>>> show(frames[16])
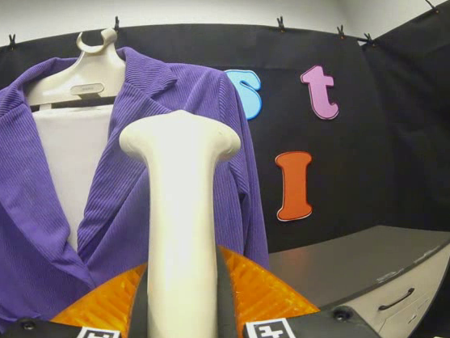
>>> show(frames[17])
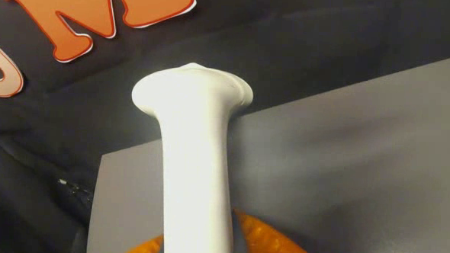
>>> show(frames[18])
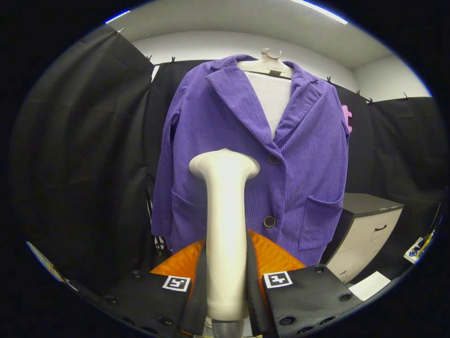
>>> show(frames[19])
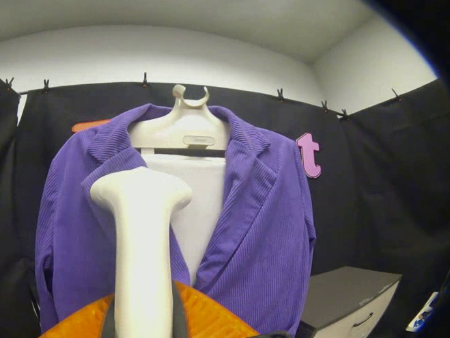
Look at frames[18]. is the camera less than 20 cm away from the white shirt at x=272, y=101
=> no
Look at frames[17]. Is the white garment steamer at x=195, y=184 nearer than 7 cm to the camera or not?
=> no
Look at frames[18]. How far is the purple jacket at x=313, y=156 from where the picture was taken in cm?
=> Depth: 26.6 cm.
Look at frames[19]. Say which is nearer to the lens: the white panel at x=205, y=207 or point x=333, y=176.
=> I'd say the white panel at x=205, y=207.
